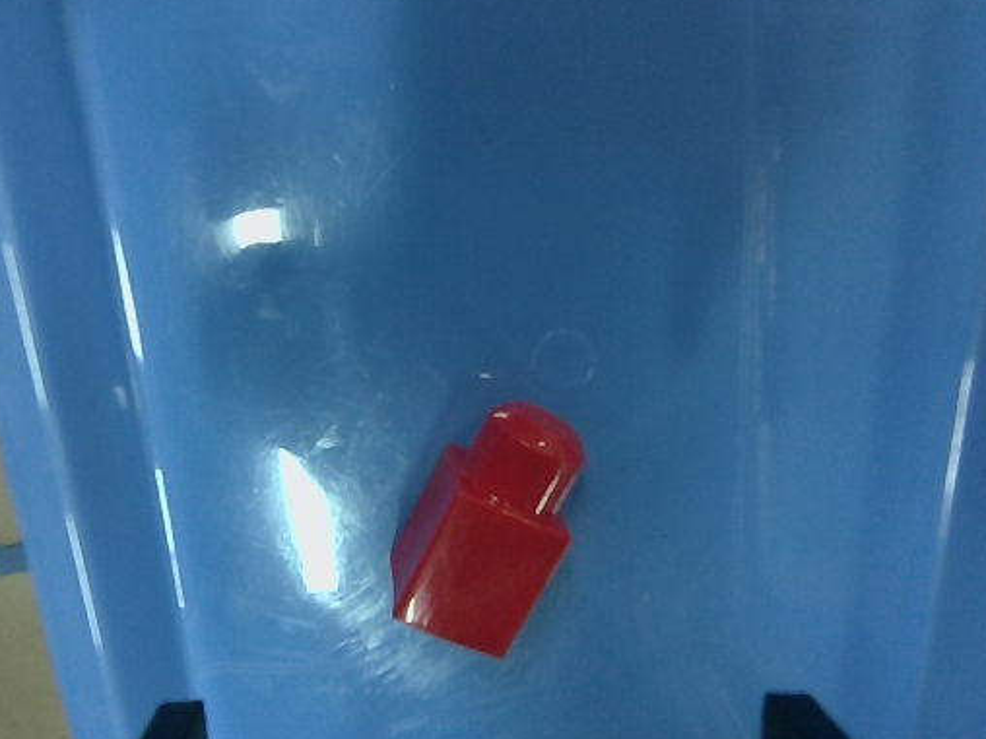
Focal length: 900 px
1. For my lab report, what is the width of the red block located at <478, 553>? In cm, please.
3.8 centimetres
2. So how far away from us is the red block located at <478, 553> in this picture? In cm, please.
21.0 centimetres
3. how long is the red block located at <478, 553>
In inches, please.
2.4 inches
